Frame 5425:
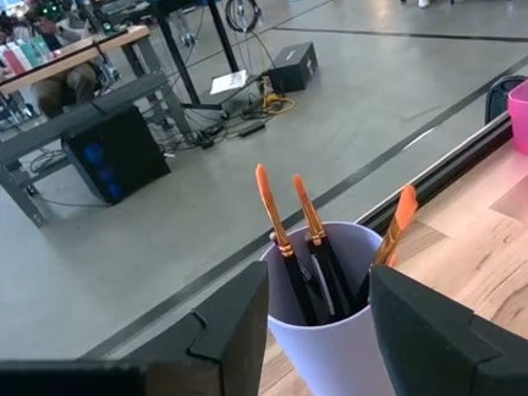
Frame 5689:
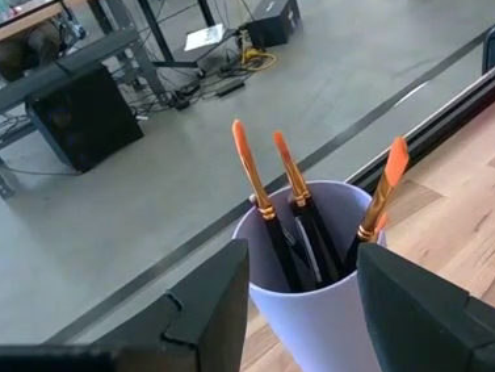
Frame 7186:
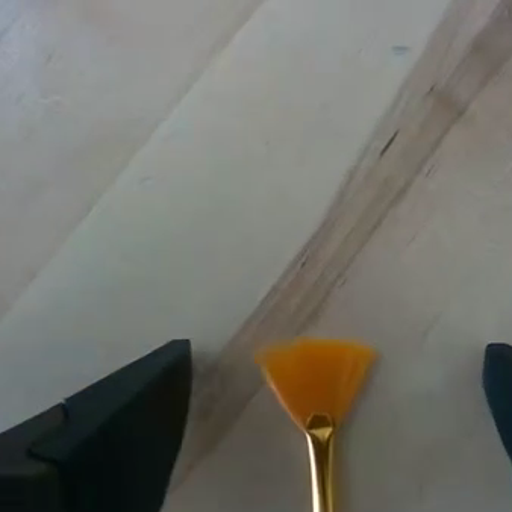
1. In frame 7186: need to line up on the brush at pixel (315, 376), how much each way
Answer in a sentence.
For the TCP to aim directly at the brush at pixel (315, 376), the required in-plane correction is 0.6 cm left and 0.2 cm down.
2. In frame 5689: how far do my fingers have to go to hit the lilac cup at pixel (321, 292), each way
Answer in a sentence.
To land the fingertips on the lilac cup at pixel (321, 292), translate the gripper 1.4 cm right, 5.1 cm down and 6.0 cm forward.
